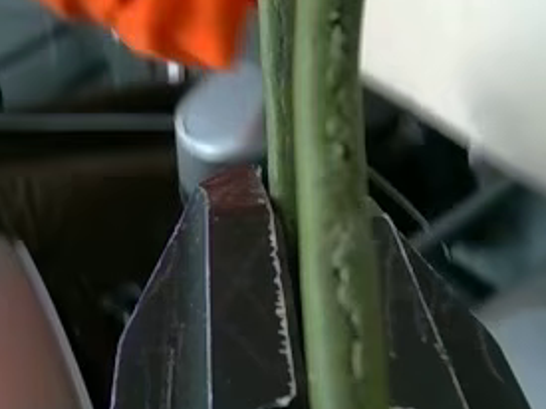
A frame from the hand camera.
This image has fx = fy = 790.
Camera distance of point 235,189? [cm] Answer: 7.9 centimetres, roughly.
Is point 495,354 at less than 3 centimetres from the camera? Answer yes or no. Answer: no
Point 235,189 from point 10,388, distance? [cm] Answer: Best guess: 20.7 centimetres.
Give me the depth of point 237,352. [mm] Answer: About 61 millimetres from the camera.
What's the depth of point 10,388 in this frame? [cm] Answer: It's 25.9 centimetres away.
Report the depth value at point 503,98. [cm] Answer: About 19.4 centimetres from the camera.
